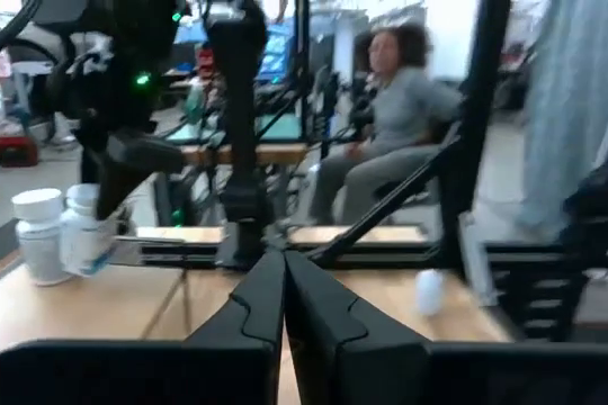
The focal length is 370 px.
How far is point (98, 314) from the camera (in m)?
0.342
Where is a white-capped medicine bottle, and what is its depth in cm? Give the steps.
Pixel: (36, 203)
Edges: (35, 190), (47, 285)
Apparent span = sqrt((47 - 35)**2 + (285 - 190)**2) = 96 px
Real span ~ 9.9 cm
Distance = focal length * real span / apparent span = 370 * 9.9 / 96 = 38.2 cm
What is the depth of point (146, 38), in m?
0.270
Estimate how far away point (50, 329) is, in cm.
32.3
